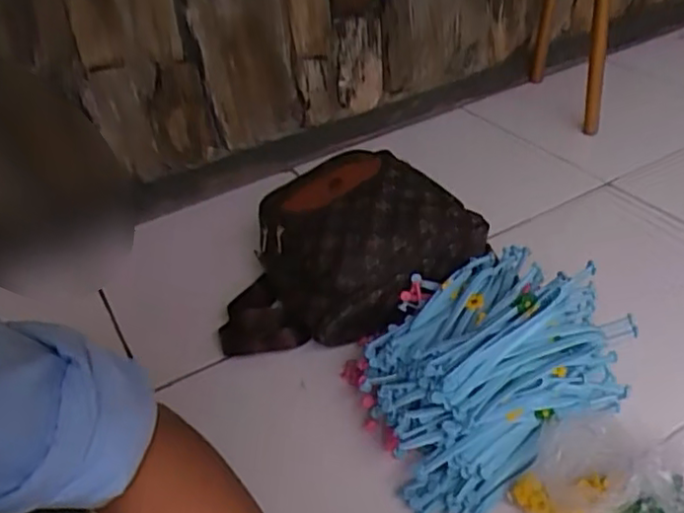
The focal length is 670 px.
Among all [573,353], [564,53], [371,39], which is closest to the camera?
[573,353]

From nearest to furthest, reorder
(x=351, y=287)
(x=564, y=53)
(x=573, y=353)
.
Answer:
(x=573, y=353) < (x=351, y=287) < (x=564, y=53)

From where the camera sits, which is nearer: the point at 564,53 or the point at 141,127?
the point at 141,127

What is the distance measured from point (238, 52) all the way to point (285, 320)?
0.483 meters

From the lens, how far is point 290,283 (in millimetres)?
874

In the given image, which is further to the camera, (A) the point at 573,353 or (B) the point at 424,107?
(B) the point at 424,107

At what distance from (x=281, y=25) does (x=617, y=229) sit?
2.041 feet

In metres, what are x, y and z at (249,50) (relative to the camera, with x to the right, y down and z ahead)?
(-0.151, -0.335, 1.086)

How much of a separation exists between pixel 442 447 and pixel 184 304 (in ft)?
1.976

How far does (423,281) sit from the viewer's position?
811mm

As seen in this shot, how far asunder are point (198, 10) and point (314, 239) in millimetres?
438

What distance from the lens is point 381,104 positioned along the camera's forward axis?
48.45 inches

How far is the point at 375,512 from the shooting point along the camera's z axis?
2.278ft

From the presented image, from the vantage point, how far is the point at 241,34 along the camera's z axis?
1058 mm

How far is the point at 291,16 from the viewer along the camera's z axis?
1.070m

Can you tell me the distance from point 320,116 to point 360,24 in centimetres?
17.4

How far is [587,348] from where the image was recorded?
0.661 metres

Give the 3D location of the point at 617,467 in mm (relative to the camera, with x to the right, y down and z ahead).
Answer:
(266, 204, 640)

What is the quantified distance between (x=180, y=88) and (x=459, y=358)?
64.3cm

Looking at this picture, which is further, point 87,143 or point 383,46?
point 383,46

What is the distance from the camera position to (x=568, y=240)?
3.542 ft

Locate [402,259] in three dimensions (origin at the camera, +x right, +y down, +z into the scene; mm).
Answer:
(72, 4, 790)

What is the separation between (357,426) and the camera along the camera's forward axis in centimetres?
76.9
